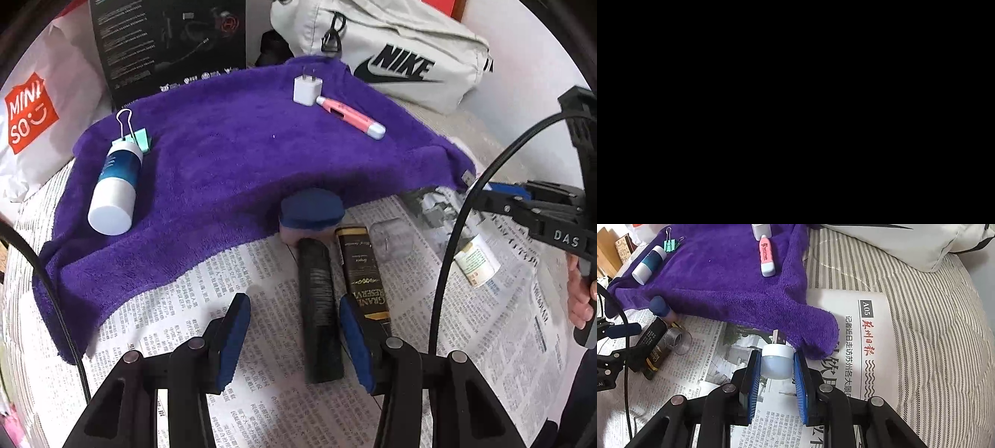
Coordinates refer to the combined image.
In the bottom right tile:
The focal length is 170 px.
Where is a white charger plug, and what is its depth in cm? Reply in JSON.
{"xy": [761, 228], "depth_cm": 23.4}
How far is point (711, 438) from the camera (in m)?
0.044
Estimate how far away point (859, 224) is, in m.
0.197
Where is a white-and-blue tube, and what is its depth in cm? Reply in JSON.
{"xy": [649, 261], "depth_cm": 23.5}
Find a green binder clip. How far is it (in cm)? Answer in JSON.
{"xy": [672, 244], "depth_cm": 28.0}
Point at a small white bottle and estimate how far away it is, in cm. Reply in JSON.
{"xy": [777, 362], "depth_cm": 10.6}
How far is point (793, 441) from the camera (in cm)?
10.3
